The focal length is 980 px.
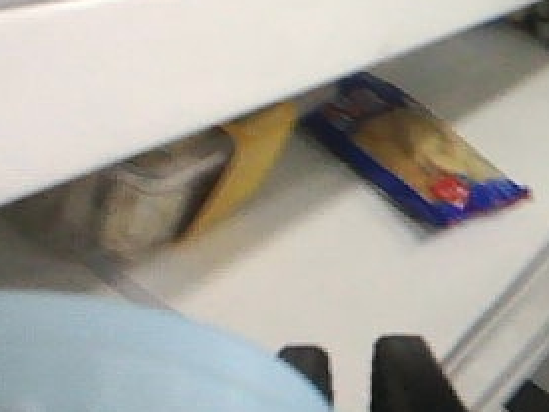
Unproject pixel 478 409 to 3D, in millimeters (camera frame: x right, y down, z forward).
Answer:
(127, 125, 607)

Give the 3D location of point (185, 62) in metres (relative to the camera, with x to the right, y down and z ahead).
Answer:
(-0.017, -0.028, 0.191)

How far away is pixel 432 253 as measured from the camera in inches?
28.33

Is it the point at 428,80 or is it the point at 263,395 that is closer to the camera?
the point at 263,395

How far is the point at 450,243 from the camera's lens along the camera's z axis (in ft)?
2.43

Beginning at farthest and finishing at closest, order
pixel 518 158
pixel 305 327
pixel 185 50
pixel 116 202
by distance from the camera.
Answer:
pixel 518 158
pixel 305 327
pixel 116 202
pixel 185 50

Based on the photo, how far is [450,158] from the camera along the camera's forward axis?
0.78 m

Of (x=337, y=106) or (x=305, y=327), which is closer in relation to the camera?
(x=305, y=327)

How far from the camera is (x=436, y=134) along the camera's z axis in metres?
0.81

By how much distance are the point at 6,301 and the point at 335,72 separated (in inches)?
6.49

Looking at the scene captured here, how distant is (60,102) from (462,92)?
2.796 ft

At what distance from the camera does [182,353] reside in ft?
0.29

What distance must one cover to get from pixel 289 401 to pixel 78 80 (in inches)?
3.54

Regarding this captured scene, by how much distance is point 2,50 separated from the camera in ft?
0.50

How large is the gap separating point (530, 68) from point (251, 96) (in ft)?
3.08

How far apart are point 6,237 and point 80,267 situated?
4.4 cm

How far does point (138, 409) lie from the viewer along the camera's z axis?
8.4 centimetres

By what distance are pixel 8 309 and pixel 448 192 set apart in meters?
0.67

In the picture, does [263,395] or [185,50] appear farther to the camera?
[185,50]

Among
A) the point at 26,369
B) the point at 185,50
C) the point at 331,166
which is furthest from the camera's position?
the point at 331,166

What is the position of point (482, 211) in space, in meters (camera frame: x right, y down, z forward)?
(0.161, 0.004, 0.748)

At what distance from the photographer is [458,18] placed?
0.30 metres

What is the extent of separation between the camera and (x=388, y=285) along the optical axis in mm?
668
